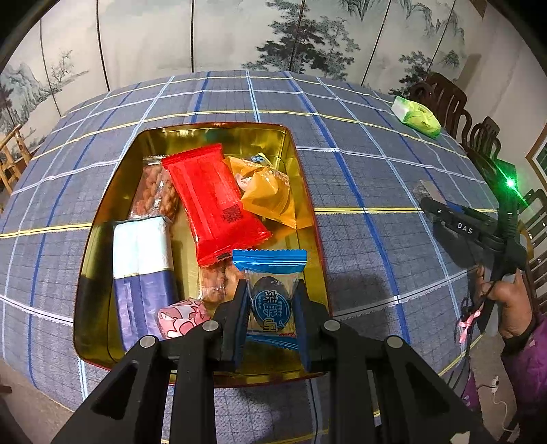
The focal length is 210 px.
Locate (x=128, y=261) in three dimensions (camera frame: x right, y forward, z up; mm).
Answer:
(-113, 136, -23)

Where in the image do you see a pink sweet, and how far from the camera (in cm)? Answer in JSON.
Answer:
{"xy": [181, 315], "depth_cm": 11.4}

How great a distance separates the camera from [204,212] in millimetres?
156

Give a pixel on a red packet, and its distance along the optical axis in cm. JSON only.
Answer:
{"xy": [215, 205], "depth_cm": 16.0}

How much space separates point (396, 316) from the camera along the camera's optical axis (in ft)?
0.546

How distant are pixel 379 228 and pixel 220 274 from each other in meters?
0.176

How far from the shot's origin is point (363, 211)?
0.228 metres

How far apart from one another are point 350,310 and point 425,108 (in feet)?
1.953

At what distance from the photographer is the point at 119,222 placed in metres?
0.149

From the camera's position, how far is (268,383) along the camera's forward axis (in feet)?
0.302

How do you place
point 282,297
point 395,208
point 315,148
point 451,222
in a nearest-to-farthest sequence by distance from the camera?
1. point 282,297
2. point 451,222
3. point 395,208
4. point 315,148

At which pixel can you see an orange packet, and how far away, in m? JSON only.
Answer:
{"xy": [270, 191], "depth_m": 0.165}

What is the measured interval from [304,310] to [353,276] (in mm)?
114

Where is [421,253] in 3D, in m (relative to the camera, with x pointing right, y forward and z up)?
(0.180, 0.209, -0.026)

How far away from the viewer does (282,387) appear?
12.8 cm

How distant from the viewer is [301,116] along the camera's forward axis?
1.066 ft

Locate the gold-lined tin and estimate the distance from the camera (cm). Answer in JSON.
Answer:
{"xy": [103, 218], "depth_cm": 13.4}

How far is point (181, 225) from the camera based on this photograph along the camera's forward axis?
0.187 meters

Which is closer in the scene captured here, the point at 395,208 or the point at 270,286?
the point at 270,286

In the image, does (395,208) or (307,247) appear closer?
(307,247)

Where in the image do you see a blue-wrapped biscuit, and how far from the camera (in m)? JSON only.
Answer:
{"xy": [271, 300], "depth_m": 0.104}

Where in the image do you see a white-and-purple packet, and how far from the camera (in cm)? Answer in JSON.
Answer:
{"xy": [141, 259], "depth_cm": 13.9}

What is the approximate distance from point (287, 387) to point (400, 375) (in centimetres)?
11.4
